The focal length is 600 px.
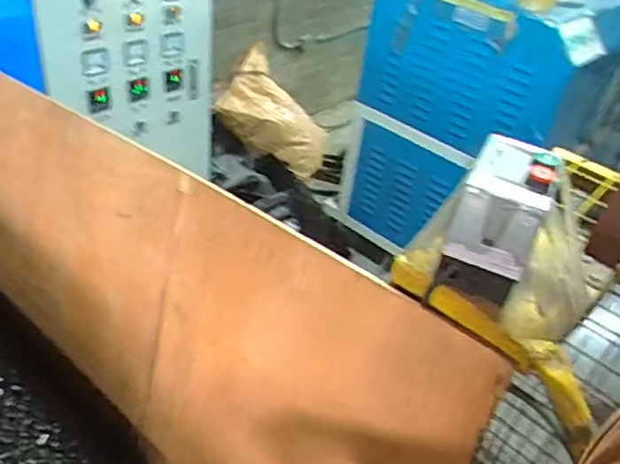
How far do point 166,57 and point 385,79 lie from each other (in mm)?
766

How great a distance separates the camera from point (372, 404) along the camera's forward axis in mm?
754

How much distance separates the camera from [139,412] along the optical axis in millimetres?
1072

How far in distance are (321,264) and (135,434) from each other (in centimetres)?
56.4

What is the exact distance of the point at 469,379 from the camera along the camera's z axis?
0.658 meters

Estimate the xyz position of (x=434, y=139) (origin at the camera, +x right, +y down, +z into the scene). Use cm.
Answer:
(44.2, -32.9, 214.7)

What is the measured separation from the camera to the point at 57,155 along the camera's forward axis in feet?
3.314

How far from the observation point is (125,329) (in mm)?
1032

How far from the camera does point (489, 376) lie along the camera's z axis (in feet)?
2.110

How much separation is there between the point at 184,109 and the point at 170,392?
1.427 meters

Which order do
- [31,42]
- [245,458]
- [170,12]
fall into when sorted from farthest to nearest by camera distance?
[170,12]
[31,42]
[245,458]

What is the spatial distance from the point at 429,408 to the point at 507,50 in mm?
1414

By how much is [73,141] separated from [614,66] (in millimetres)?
1960

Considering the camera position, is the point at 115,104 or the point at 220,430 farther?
the point at 115,104

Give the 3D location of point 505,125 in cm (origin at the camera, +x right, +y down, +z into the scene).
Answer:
(68.2, -37.3, 211.4)

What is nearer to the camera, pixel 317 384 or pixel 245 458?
pixel 317 384

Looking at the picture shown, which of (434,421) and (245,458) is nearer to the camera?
(434,421)

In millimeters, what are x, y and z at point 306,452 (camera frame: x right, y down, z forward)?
(-4, 310, 849)

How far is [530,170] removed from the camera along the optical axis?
0.637 metres

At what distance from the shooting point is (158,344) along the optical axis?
100.4 cm

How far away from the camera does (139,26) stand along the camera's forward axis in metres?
1.878

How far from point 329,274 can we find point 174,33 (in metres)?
1.483

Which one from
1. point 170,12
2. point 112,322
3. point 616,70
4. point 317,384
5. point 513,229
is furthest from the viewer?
point 616,70
